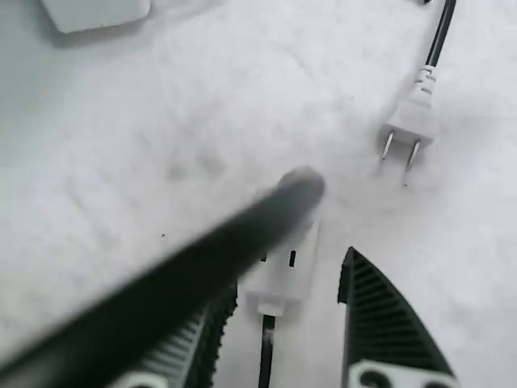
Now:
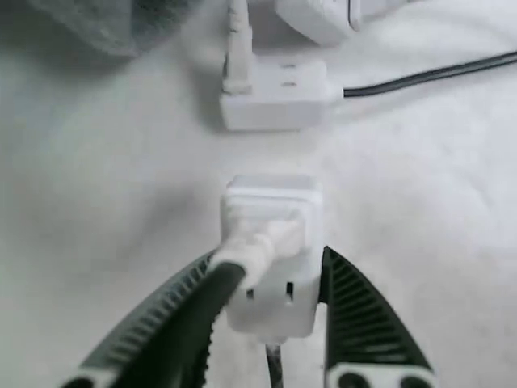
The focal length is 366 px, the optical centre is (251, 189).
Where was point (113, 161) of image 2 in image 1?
out of view
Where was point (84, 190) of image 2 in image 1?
out of view
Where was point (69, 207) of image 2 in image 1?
out of view
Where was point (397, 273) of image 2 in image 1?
[231, 121]
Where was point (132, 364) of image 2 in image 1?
on the gripper
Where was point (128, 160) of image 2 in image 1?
out of view
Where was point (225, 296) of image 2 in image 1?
on the gripper
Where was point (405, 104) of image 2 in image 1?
out of view
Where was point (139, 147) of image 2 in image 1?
out of view
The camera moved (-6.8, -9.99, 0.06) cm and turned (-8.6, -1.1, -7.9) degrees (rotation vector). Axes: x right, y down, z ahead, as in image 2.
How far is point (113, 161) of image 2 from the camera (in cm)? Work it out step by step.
In image 1: out of view, so can't triangulate
Depth by eye ≈ 18.7 cm
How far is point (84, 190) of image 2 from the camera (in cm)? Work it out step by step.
In image 1: out of view, so can't triangulate
Depth by eye ≈ 18.8 cm
